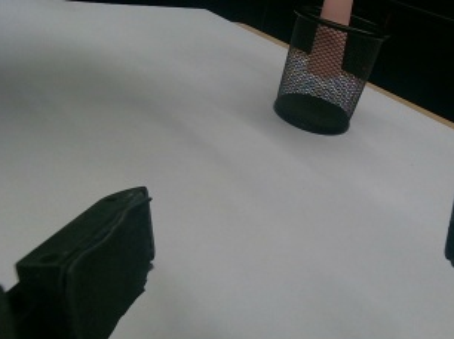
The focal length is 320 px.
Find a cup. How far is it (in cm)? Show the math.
Location: (333, 49)
Edge pixels: (314, 133), (341, 25)
Size in pixels = √((341 - 314)² + (133 - 25)²) = 111 px
Actual size ≈ 9.8 cm
Distance from the camera = focal length · actual size / size in pixels = 320 · 9.8 / 111 = 28.3 cm
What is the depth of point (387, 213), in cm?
23.7
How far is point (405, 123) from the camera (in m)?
0.397
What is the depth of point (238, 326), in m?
0.143
